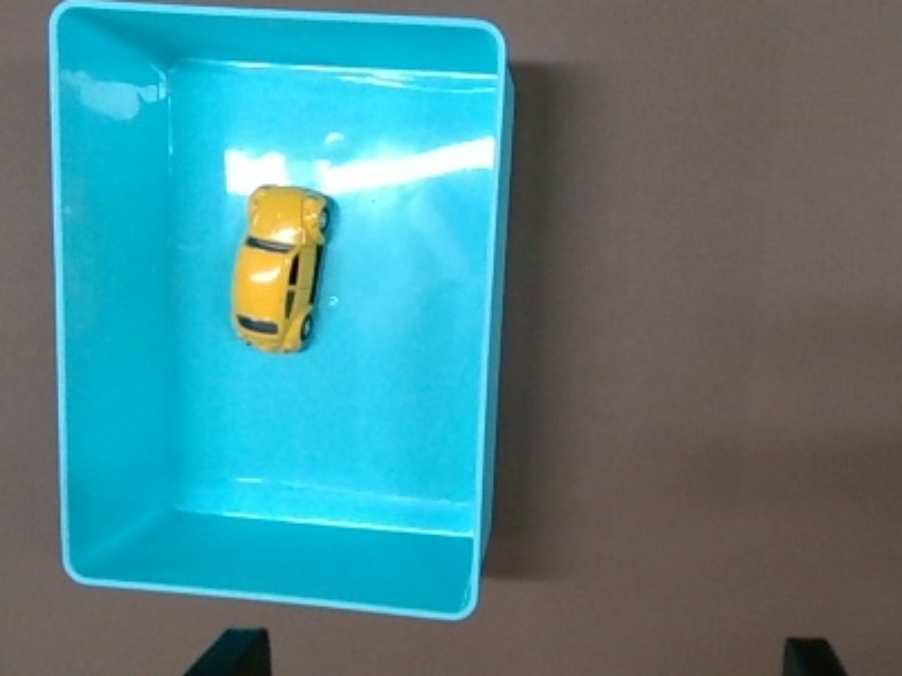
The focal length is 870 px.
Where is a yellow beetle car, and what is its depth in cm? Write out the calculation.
Location: (279, 270)
Edges: (264, 351), (290, 187)
Size in pixels = sqrt((290 - 264)^2 + (351 - 187)^2) = 166 px
Actual size ≈ 10.3 cm
Depth = focal length * actual size / size in pixels = 870 * 10.3 / 166 = 54.0 cm
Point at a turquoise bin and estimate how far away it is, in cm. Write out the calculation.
Location: (492, 290)
Edges: (254, 599), (284, 11)
Size in pixels = sqrt((284 - 254)^2 + (599 - 11)^2) = 589 px
Actual size ≈ 32.4 cm
Depth = focal length * actual size / size in pixels = 870 * 32.4 / 589 = 47.9 cm
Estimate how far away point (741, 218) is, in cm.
54.1
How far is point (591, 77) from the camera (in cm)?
53.3
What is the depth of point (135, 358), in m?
0.539
